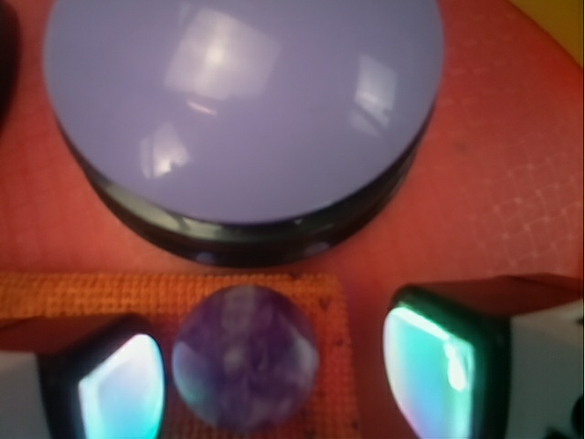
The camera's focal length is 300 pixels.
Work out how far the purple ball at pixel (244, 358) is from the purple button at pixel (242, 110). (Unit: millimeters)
37 millimetres

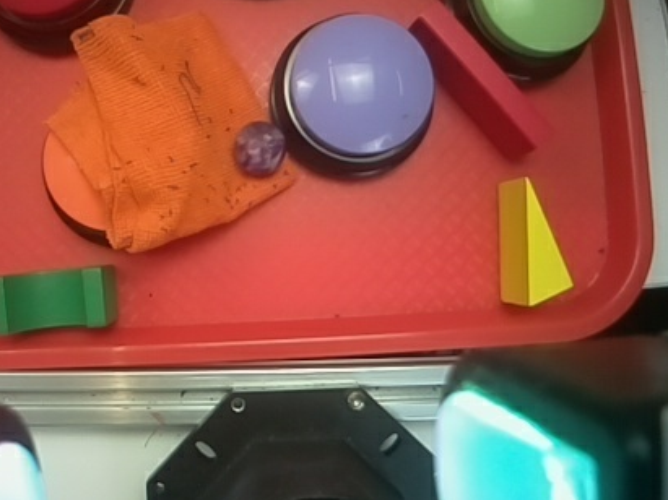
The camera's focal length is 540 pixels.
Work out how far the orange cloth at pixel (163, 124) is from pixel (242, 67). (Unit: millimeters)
74 millimetres

